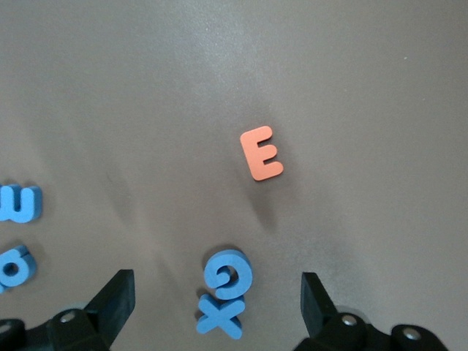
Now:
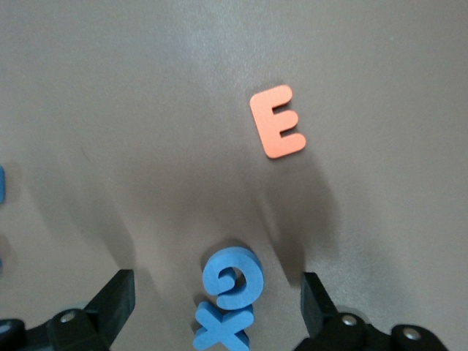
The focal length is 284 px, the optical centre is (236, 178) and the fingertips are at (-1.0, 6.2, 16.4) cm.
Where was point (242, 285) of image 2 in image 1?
[235, 279]
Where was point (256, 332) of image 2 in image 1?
[246, 317]
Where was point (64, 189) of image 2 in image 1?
[91, 205]
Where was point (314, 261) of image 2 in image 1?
[291, 259]
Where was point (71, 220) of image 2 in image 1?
[96, 230]
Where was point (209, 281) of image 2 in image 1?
[209, 277]
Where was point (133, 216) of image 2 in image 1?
[147, 226]
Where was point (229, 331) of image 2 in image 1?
[226, 317]
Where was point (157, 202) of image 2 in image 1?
[167, 215]
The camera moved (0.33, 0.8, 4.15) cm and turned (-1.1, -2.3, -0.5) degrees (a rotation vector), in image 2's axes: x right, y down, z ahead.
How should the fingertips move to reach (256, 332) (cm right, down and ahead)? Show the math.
Same point in image 1: (246, 317)
Lens distortion: small
Without the rotation = (246, 317) rotated by (1.1, 2.3, 0.5) degrees = (256, 311)
Shift in y = 311 − 332 = -21 px
Pixels from centre = 311 − 178 = 133 px
Depth = (focal length × move down − pixels from centre × move ahead) / shift = (284 × 0.8 − 133 × 4.15) / (-21) = (227.2 − 551.95) / (-21) = -324.75 / (-21) = 15.5 cm
Right of the camera = (x − centre x) × depth / focal length = (256 − 236) × 15.5 / 284 = 1.1 cm
Down from the camera = (y − centre y) × depth / focal length = (332 − 178) × 15.5 / 284 = 8.4 cm
From the fingertips = (right, down, depth) − fingertips = (1.1, 8.4, 15.5) − (-1.0, 6.2, 16.4) = (2.1, 2.2, -0.9) cm
Between the fingers? no
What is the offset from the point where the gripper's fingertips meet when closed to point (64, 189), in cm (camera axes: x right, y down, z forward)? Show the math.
Same point in image 1: (91, 205)
Lens distortion: small
Without the rotation = (91, 205) rotated by (1.1, 2.3, 0.5) degrees = (105, 198)
Shift in x = 105 − 64 = 41 px
Pixels from centre = 105 − 236 = -131 px
Depth = (focal length × move right − pixels from centre × move ahead) / shift = (284 × 0.33 − (-131) × 4.15) / 41 = (93.72 − (-543.65)) / 41 = 637.37 / 41 = 15.5 cm
Right of the camera = (x − centre x) × depth / focal length = (64 − 236) × 15.5 / 284 = -9.4 cm
Down from the camera = (y − centre y) × depth / focal length = (189 − 178) × 15.5 / 284 = 0.6 cm
From the fingertips = (right, down, depth) − fingertips = (-9.4, 0.6, 15.5) − (-1.0, 6.2, 16.4) = (-8.4, -5.6, -0.9) cm
Between the fingers? no
